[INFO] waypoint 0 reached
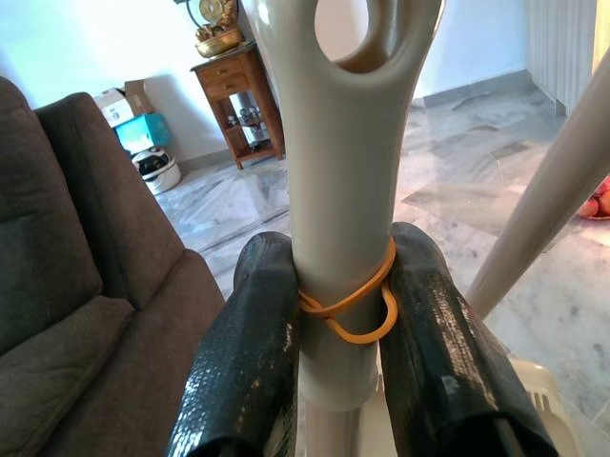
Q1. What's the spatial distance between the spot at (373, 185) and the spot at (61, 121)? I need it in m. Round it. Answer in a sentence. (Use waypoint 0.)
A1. distance from the spot at (373, 185) to the spot at (61, 121) is roughly 0.84 meters

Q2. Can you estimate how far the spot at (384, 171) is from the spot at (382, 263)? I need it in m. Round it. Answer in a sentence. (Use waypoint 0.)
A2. The spot at (384, 171) lies at a distance from the spot at (382, 263) of about 0.02 meters.

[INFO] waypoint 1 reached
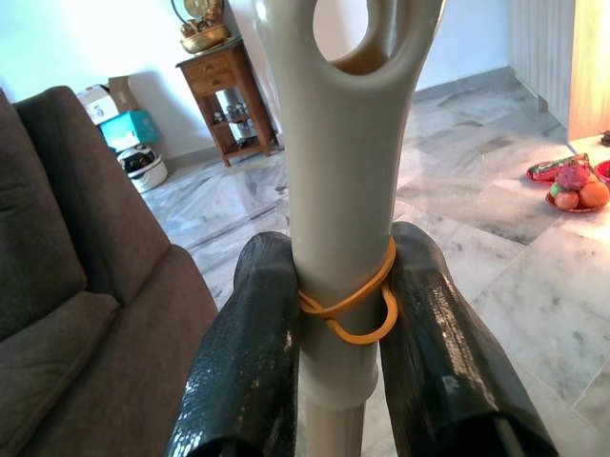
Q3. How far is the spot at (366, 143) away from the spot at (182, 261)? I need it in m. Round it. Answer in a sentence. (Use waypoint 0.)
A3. A string stretched from the spot at (366, 143) to the spot at (182, 261) would measure 0.84 meters.

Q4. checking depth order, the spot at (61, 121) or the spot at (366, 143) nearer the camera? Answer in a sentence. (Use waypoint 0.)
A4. Measured from the camera, the closer of the spot at (61, 121) and the spot at (366, 143) is the spot at (366, 143).

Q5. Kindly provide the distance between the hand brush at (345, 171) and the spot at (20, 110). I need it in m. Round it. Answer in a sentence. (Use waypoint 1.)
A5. The estimated distance from the spot at (20, 110) to the hand brush at (345, 171) is 0.89 meters.

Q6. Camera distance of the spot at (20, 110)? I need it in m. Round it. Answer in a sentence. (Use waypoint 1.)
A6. The spot at (20, 110) lies at roughly 0.73 meters from the camera.

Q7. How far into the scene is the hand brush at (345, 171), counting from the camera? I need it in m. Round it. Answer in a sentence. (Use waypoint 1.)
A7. Along the camera's viewing axis, the hand brush at (345, 171) is 0.06 meters out.

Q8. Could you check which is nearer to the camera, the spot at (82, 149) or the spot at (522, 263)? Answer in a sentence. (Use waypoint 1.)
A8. Between the spot at (82, 149) and the spot at (522, 263), the one closer to the camera is the spot at (82, 149).

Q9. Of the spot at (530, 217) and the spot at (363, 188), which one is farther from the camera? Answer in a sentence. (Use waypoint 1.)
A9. Depth comparison of the spot at (363, 188) and the spot at (530, 217): the farther is the spot at (530, 217).

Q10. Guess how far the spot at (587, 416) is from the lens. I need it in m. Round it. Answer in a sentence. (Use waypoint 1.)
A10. From where the picture was taken, the spot at (587, 416) is about 0.74 meters away.

